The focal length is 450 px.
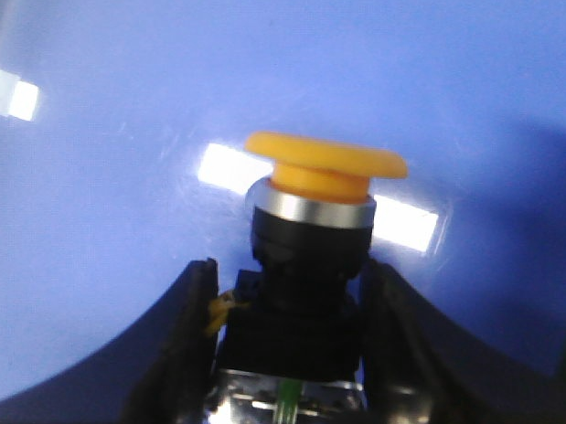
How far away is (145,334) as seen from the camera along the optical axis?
83mm

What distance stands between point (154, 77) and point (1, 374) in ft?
0.385

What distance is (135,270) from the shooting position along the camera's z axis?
15.8 cm

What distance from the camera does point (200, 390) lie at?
4.07 inches

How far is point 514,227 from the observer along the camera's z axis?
14.5cm

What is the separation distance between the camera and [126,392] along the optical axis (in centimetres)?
6.4

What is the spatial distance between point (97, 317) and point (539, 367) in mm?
147

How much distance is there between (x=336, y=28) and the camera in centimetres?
15.1

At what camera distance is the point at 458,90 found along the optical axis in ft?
0.484

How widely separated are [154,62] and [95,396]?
0.123m

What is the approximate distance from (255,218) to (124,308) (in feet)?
0.241

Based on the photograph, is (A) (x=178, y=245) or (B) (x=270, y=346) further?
(A) (x=178, y=245)

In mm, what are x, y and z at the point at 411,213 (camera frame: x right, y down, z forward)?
(43, 0, 149)

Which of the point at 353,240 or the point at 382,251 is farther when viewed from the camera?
the point at 382,251

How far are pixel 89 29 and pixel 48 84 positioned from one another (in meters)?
0.024

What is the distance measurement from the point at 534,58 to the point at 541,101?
0.048 ft

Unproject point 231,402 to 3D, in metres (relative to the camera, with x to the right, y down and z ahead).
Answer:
(-0.012, 0.045, 0.108)

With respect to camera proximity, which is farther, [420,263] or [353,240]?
[420,263]

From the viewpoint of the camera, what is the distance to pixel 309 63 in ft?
0.499

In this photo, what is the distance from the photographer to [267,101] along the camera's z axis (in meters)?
0.154

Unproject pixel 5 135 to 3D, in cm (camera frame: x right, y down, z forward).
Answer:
(-9.8, -2.7, 16.0)
